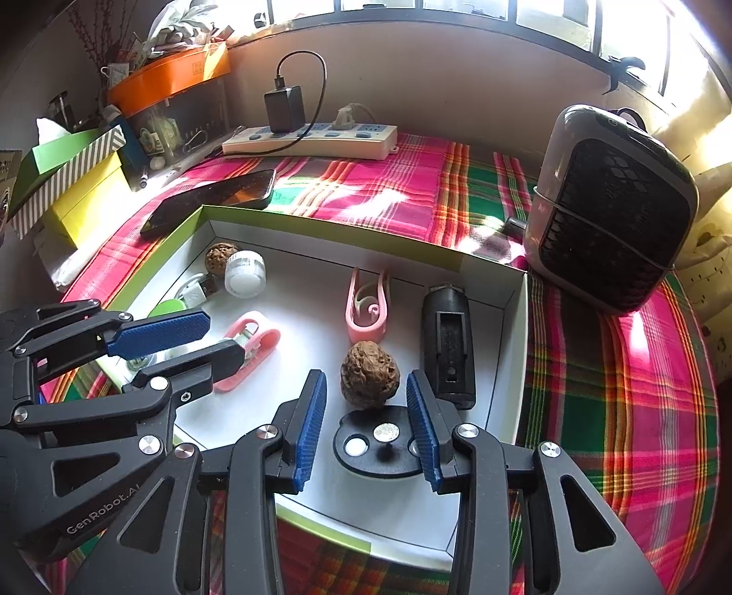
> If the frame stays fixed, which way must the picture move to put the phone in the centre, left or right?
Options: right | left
right
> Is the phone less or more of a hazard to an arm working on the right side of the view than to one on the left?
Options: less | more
less
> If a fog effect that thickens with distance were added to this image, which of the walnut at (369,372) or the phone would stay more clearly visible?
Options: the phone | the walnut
the walnut
